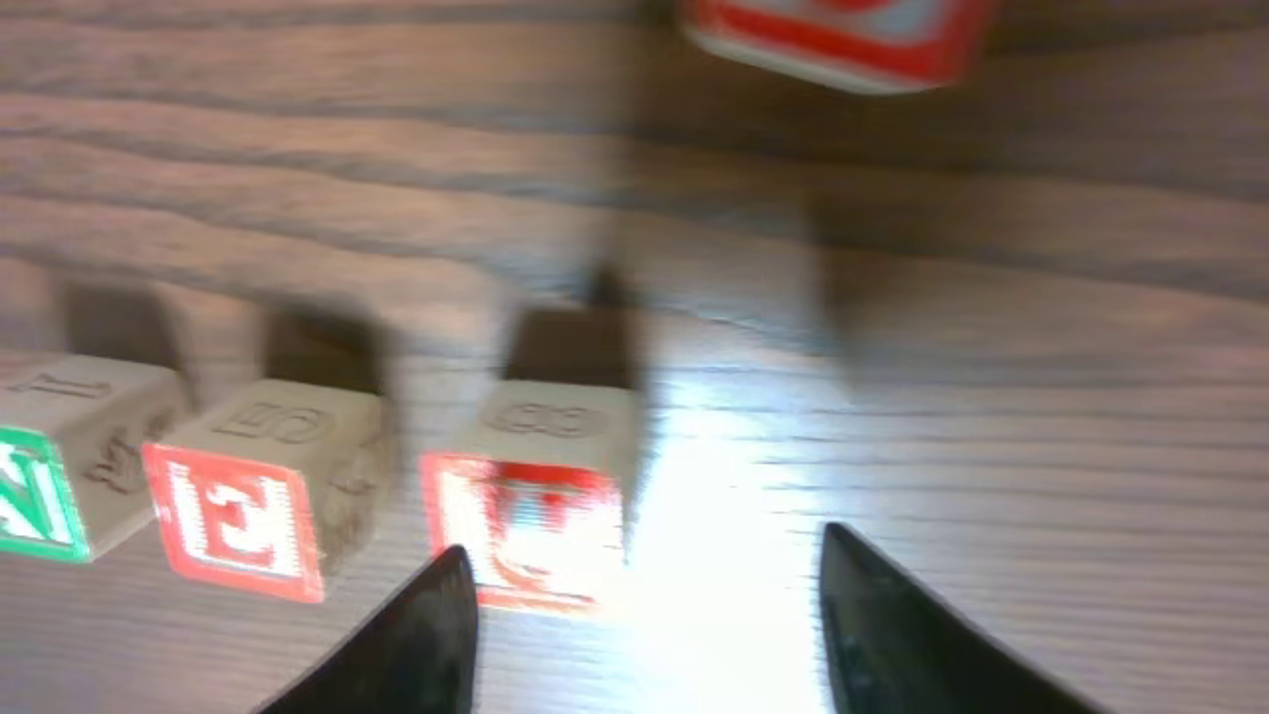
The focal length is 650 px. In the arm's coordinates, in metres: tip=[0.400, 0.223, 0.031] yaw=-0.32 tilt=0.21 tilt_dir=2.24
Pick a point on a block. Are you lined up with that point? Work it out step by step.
Block: at (86, 405)
Where the gripper would land: (661, 469)
Offset right in the picture ~ -0.113 m
Offset up in the picture ~ 0.012 m
Picture right, in the arm's axes = (cos(yaw), sin(yaw)) = (cos(-0.32), sin(-0.32)) = (0.949, -0.315)
Picture up, in the arm's axes = (-sin(yaw), cos(yaw)) = (0.315, 0.949)
Move = offset right * picture right + offset up * picture up = -0.113 * (0.949, -0.315) + 0.012 * (0.315, 0.949) = (-0.103, 0.047) m
Goal = tip + move = (0.400, 0.223) + (-0.103, 0.047) = (0.297, 0.270) m
Distance to move = sqrt((-0.103)**2 + 0.047**2) = 0.113 m
Lined up (within 0.02 m)? 0.113 >= 0.02, so no
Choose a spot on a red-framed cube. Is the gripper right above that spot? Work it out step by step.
Red-framed cube: at (530, 475)
Where the gripper would land: (661, 469)
Offset right in the picture ~ -0.017 m
Offset up in the picture ~ 0.012 m
Picture right, in the arm's axes = (cos(yaw), sin(yaw)) = (cos(-0.32), sin(-0.32)) = (0.949, -0.315)
Picture up, in the arm's axes = (-sin(yaw), cos(yaw)) = (0.315, 0.949)
Move = offset right * picture right + offset up * picture up = -0.017 * (0.949, -0.315) + 0.012 * (0.315, 0.949) = (-0.012, 0.017) m
Goal = tip + move = (0.400, 0.223) + (-0.012, 0.017) = (0.388, 0.240) m
Distance to move = sqrt((-0.012)**2 + 0.017**2) = 0.021 m
Lined up (within 0.02 m)? 0.021 >= 0.02, so no
